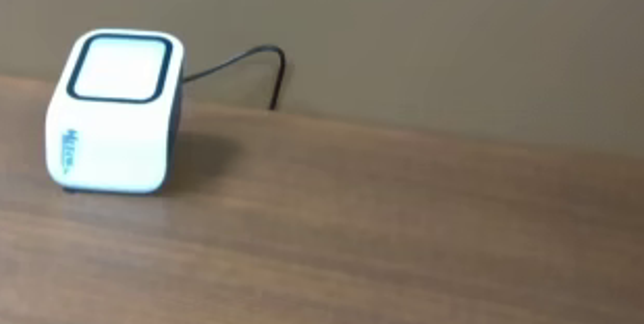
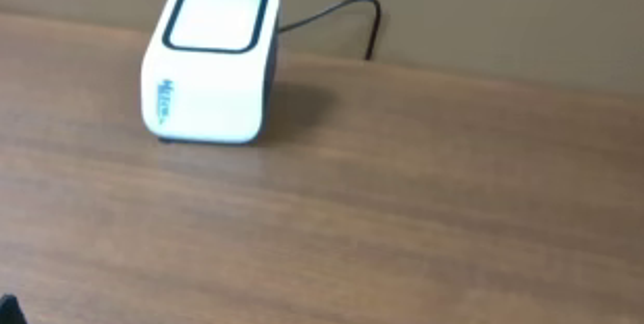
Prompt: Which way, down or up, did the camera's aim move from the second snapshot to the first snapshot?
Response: up

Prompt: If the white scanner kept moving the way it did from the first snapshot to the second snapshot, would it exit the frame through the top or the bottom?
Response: the top

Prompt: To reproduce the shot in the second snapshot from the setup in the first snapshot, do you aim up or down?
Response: down

